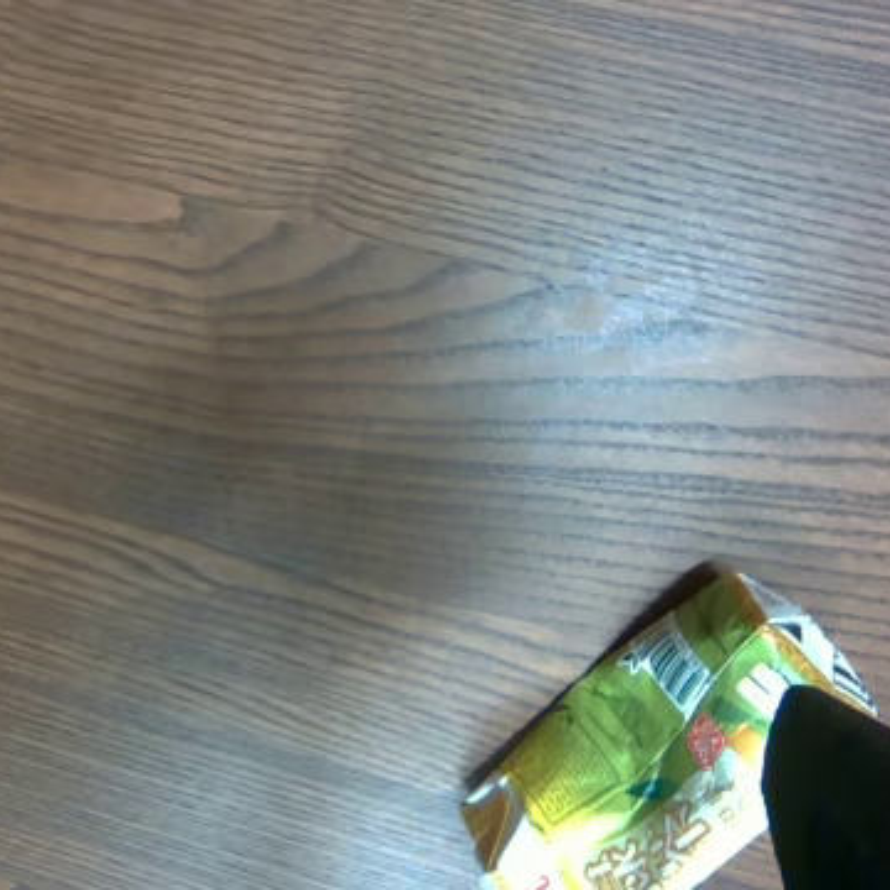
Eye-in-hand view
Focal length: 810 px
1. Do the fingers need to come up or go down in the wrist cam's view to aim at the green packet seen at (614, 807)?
down
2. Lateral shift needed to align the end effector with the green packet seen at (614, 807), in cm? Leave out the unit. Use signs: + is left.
-9.2
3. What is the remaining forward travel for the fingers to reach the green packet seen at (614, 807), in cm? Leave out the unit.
10.9
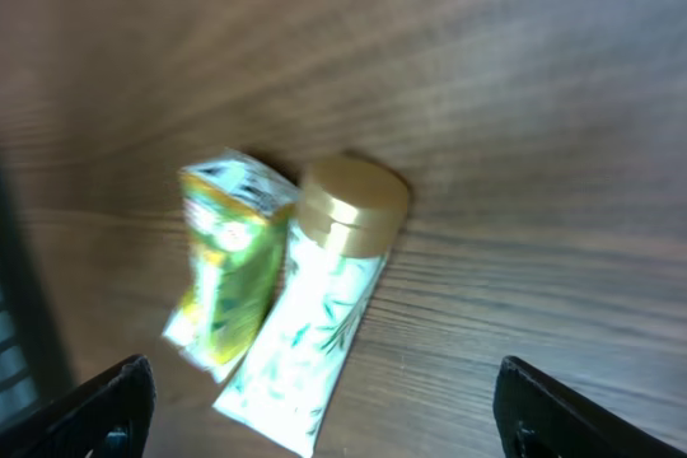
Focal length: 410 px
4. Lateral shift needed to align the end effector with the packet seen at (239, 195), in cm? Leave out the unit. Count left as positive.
+4.0
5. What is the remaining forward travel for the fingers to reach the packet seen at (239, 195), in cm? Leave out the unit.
11.4
